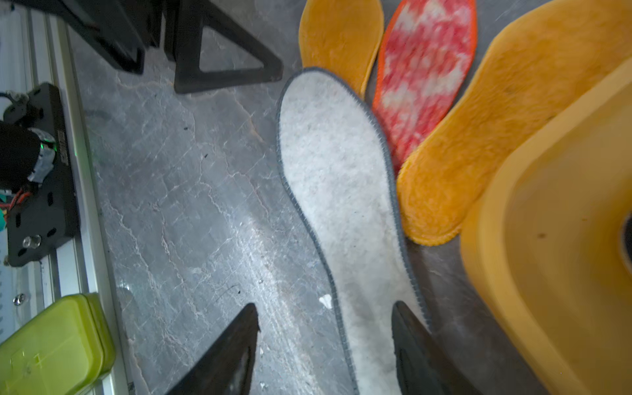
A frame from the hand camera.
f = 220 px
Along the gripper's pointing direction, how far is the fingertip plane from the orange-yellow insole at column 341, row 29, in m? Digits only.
0.191
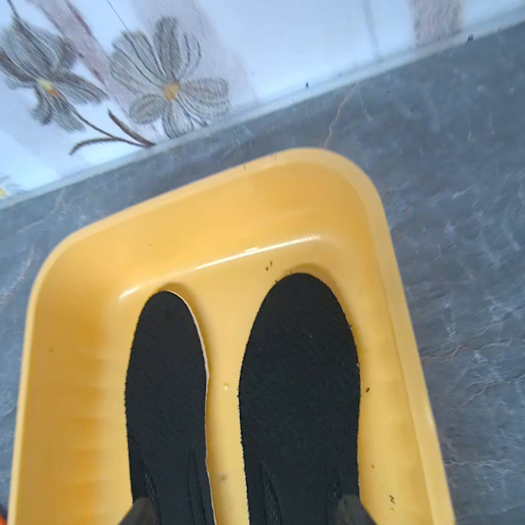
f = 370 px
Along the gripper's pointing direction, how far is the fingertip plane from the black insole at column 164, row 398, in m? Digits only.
0.154
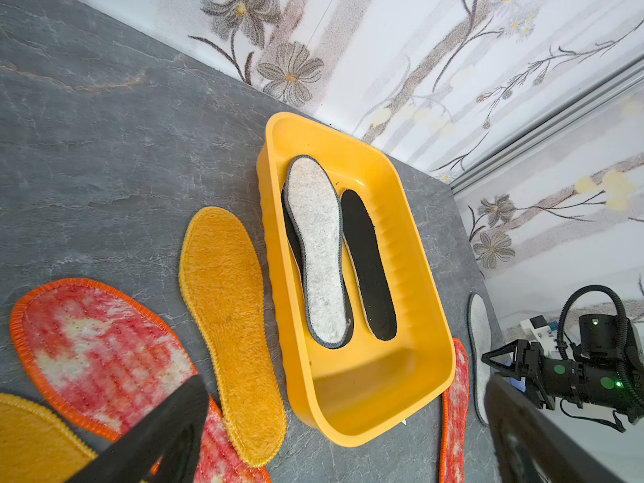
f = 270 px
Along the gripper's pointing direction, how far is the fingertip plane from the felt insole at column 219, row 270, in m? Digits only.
0.168
